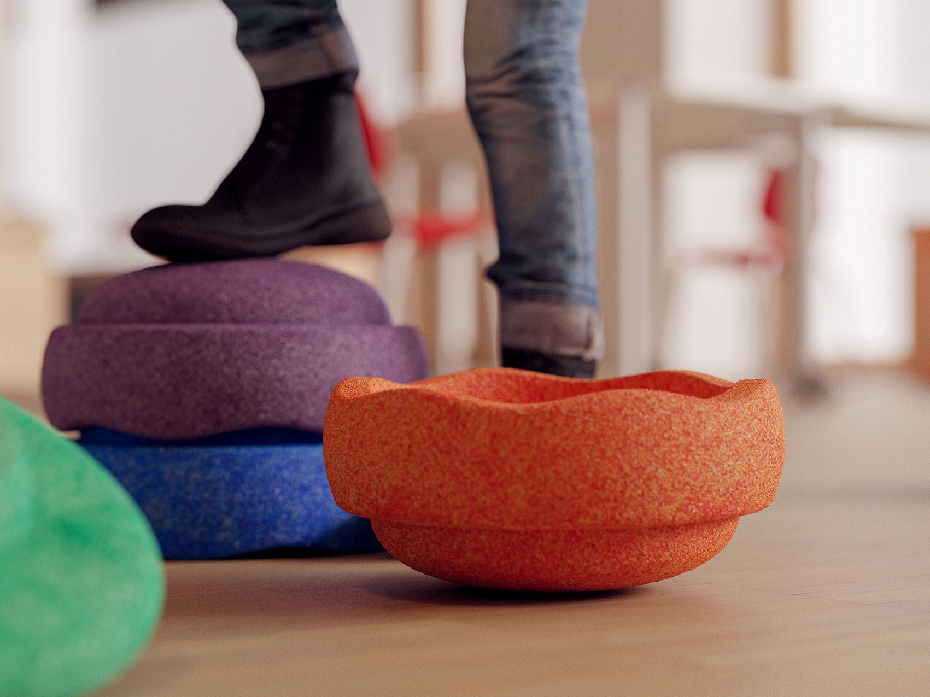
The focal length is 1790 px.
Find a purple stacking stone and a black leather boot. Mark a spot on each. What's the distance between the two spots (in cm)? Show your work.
Purple stacking stone: at (220, 349), depth ≈ 123.8 cm
Black leather boot: at (282, 185), depth ≈ 132.9 cm
Difference across the image ≈ 12.6 cm
Depth difference = 132.9 - 123.8 = 9.1 cm
Total distance = √(difference across the image² + depth difference²) = √(12.6² + 9.1²) = 15.5 cm
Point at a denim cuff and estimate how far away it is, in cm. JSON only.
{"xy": [305, 58], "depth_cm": 134.9}
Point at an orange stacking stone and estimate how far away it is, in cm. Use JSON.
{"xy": [554, 473], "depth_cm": 102.1}
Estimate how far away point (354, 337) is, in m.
1.273
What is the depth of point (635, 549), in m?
1.060
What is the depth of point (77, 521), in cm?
88.9
